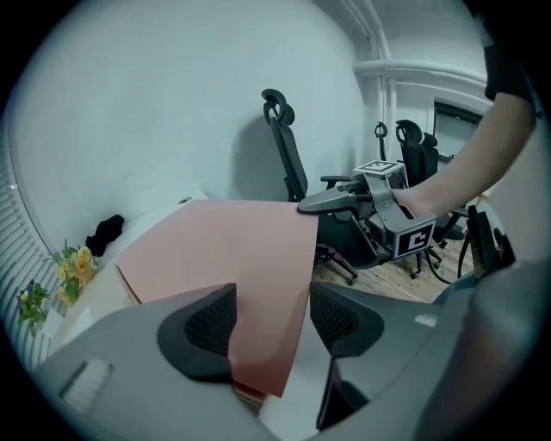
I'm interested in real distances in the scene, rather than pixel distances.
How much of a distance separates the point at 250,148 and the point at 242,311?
81.5cm

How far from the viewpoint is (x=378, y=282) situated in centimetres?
87.2

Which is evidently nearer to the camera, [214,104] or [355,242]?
[355,242]

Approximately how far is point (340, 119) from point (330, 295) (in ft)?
5.805

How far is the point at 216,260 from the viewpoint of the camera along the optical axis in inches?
4.58

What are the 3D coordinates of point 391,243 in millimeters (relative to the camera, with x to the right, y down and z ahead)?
(152, 33, 137)

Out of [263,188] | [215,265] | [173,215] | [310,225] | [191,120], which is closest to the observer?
[215,265]

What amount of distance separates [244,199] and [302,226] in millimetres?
735

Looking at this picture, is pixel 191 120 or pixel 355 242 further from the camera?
pixel 191 120

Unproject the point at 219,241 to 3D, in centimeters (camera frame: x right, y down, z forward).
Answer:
(-6.1, 2.5, 13.1)

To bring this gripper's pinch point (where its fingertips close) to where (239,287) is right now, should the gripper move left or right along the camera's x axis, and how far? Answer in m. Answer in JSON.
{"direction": "left", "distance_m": 0.039}

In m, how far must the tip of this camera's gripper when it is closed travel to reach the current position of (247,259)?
0.039

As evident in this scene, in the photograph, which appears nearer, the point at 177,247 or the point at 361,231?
the point at 177,247

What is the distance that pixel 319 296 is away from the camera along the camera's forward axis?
8.1cm

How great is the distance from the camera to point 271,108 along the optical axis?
21.67 inches

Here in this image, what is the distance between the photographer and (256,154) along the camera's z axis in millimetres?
763

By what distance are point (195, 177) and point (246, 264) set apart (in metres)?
0.654

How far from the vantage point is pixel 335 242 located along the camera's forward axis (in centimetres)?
20.4

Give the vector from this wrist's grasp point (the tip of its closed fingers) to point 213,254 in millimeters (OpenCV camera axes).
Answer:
(-72, -17, 10)

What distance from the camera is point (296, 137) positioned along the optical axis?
35.88 inches

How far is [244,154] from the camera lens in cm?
71.0

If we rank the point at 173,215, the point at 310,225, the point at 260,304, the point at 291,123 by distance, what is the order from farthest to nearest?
the point at 291,123 > the point at 173,215 > the point at 310,225 > the point at 260,304

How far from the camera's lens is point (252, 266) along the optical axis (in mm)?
112

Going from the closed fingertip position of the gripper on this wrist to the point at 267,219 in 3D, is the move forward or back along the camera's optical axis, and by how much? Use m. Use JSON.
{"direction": "forward", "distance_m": 0.042}

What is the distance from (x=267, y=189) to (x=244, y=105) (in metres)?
0.551

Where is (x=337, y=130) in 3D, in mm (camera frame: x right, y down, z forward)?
(677, -985, 1214)

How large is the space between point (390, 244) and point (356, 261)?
0.195 ft
